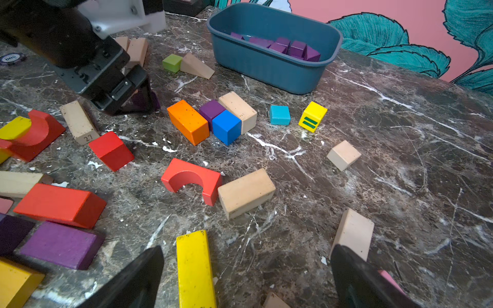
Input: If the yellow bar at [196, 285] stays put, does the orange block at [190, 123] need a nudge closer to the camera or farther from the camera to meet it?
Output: closer
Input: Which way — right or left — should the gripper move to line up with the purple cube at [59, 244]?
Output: left
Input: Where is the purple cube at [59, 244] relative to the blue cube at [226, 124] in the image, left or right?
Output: left
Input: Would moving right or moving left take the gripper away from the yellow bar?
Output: right
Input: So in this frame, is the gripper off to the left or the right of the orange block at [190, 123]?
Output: right
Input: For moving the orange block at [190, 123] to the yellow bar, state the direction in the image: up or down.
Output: down
